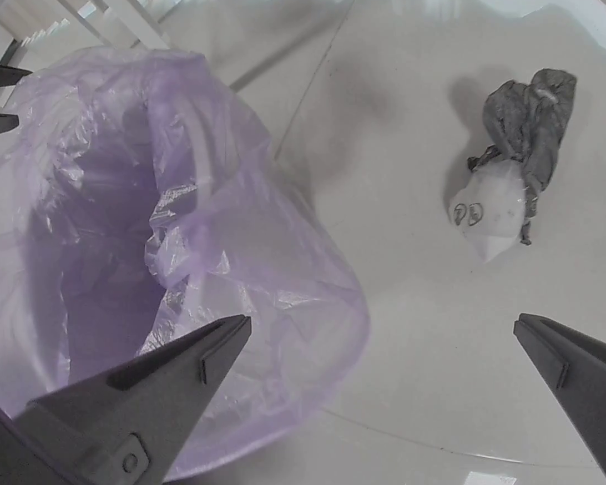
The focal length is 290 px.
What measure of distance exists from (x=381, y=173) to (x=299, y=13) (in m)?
0.39

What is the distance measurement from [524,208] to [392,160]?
0.18 m

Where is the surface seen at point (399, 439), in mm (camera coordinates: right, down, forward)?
(94, 227, 291)

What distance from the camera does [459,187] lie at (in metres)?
0.30

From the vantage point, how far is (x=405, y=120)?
0.34 m

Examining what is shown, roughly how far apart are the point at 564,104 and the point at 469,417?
0.35 m

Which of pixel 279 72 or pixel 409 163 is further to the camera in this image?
pixel 279 72

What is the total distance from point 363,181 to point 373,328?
0.591 feet

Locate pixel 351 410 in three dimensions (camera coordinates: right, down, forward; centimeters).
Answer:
(4.6, 19.5, 31.7)

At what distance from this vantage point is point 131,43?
0.69 metres

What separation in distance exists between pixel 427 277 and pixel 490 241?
103mm

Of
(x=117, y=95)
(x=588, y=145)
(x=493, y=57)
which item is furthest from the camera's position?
(x=493, y=57)

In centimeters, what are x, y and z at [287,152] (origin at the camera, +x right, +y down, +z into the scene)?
(-2.6, -12.7, 40.6)

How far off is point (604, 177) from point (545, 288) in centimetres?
17.0

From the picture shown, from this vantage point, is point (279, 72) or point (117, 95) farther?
point (279, 72)

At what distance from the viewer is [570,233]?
0.24 metres

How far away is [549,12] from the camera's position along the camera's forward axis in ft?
0.88

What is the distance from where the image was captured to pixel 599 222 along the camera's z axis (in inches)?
8.96

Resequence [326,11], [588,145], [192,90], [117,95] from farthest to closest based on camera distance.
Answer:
1. [326,11]
2. [588,145]
3. [117,95]
4. [192,90]

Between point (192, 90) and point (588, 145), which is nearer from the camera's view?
point (192, 90)

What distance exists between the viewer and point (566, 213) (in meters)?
0.25

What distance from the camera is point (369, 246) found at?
0.34 meters

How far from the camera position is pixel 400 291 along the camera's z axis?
318 millimetres
